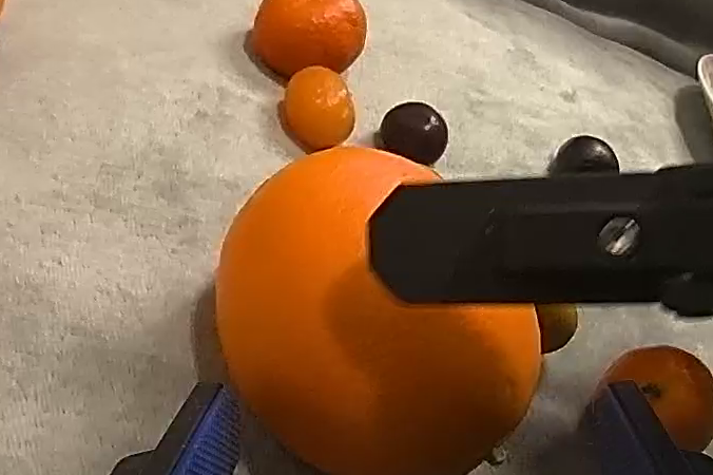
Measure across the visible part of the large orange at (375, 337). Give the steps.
Real size ≈ 6.7 cm
Opposite edges: (264, 182), (470, 470)
Apparent size = √((470 - 264)² + (470 - 182)²) = 354 px
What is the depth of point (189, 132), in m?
0.18
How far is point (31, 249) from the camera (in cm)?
13.4
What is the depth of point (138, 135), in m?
0.17
